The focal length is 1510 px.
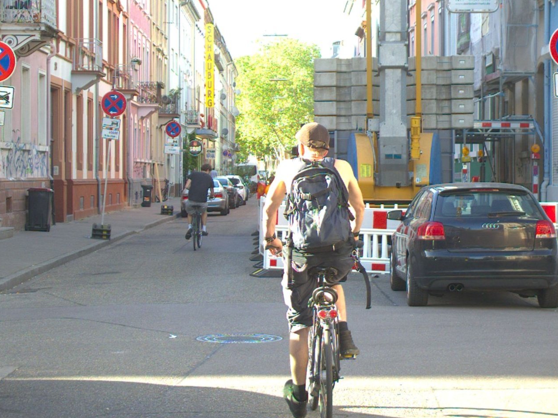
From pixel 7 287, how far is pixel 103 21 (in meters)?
29.2

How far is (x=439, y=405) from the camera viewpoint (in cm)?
998

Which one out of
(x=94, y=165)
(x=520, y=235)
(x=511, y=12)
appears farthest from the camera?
(x=94, y=165)

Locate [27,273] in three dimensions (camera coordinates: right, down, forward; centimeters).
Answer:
(-373, 95, 2243)

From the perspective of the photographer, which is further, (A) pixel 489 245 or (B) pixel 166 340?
(A) pixel 489 245

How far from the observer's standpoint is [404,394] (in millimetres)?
10466

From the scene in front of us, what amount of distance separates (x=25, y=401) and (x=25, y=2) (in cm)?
2589

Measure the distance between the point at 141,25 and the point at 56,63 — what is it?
21.9 m

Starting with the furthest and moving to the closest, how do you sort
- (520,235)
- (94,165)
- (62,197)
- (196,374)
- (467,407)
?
(94,165), (62,197), (520,235), (196,374), (467,407)

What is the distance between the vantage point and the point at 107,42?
152 ft

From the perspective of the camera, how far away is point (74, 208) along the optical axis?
42.9 meters

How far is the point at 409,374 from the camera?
11256mm

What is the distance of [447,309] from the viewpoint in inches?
664

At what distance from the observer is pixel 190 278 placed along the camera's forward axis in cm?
2189

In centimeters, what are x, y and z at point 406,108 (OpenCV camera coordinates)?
(239, -188, 2823)

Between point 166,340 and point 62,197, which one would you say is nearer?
point 166,340

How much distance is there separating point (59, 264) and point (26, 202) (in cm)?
979

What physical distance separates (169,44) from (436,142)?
46219 mm

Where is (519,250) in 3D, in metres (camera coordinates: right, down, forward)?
(2.67, 0.46, 16.73)

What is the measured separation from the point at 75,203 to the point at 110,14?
9.93 m

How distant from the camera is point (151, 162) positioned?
64.8 m

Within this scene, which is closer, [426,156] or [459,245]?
[459,245]

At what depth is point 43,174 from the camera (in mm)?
37552
